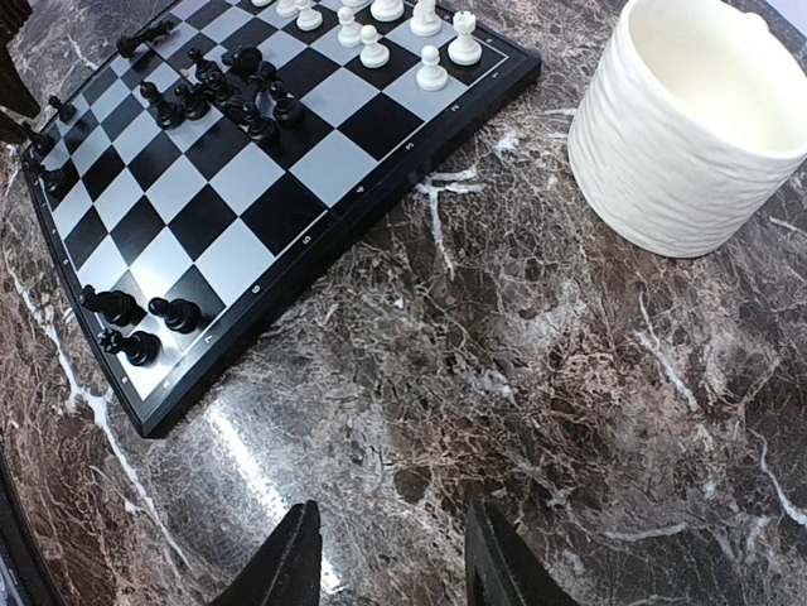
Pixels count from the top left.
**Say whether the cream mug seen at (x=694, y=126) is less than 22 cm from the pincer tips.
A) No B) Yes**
B)

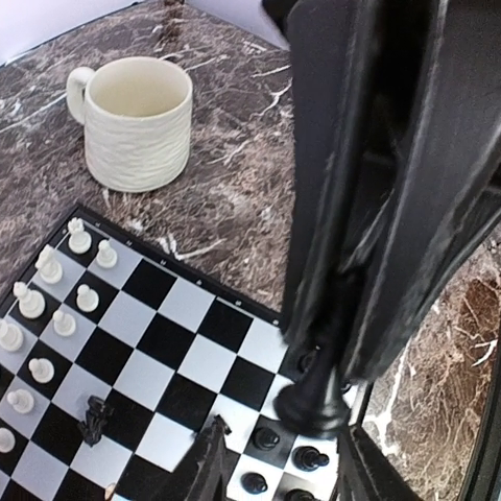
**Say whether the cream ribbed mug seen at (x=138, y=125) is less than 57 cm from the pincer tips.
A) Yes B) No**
A)

